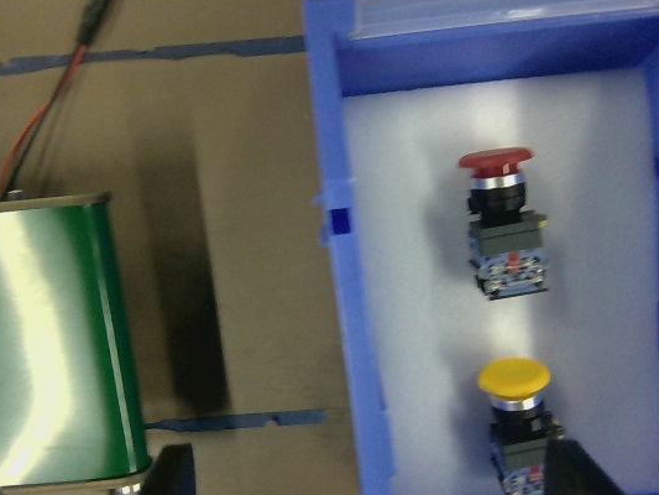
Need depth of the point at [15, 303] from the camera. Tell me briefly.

Estimated at 29.8 cm.

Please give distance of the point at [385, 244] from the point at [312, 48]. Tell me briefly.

~11.7 cm

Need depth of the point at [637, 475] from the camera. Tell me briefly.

Somewhere near 35.0 cm.

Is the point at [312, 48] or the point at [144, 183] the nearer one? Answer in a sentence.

The point at [312, 48] is the nearer one.

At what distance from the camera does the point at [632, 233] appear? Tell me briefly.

33.0 cm, roughly.

